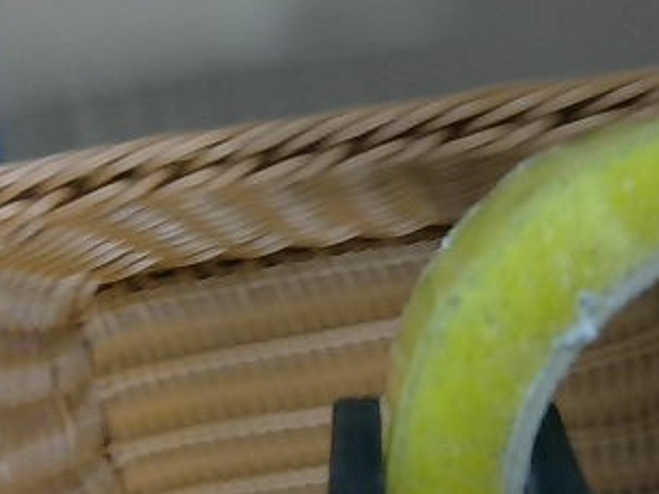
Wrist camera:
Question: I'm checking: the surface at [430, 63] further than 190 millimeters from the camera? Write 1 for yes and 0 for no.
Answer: 1

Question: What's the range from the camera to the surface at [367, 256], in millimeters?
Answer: About 297 millimeters.

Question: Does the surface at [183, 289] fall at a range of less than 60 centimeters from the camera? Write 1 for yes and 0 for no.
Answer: 1

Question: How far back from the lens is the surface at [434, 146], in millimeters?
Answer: 233 millimeters, roughly.

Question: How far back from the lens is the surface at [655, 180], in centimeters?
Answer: I'd estimate 12.0 centimeters.

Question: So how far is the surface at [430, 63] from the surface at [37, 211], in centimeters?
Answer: Straight line: 11.9 centimeters.

